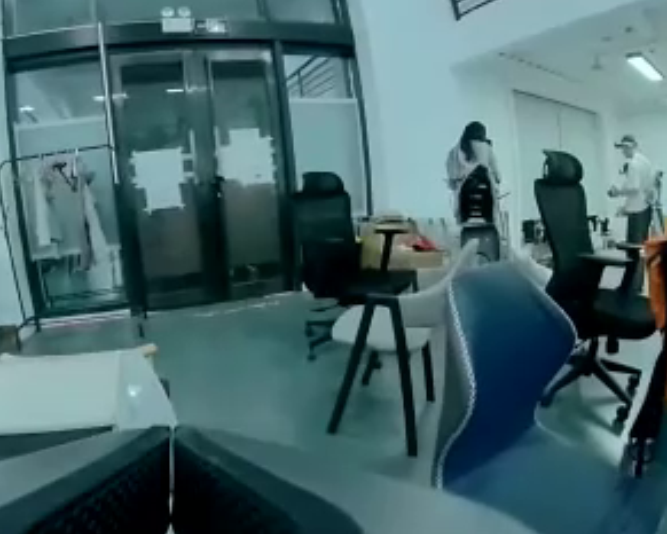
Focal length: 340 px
- lens-to-point x=363, y=138 distance: 3.74 metres
- point x=422, y=143 / point x=363, y=138 distance: 0.61 metres
- point x=1, y=209 camera distance: 1.80 metres
